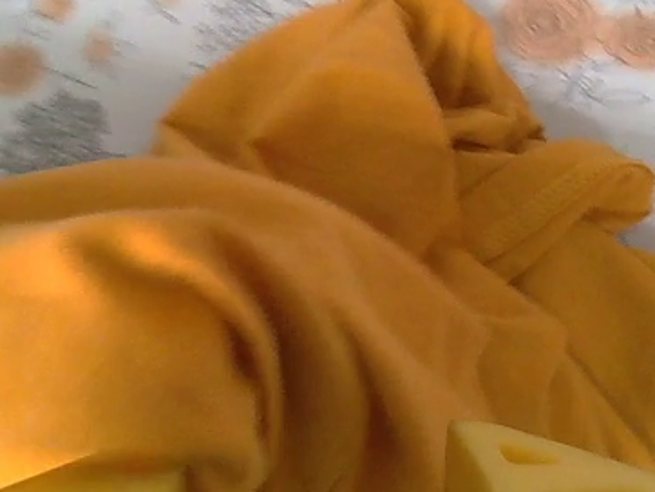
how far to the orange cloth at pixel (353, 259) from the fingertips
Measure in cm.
4.6
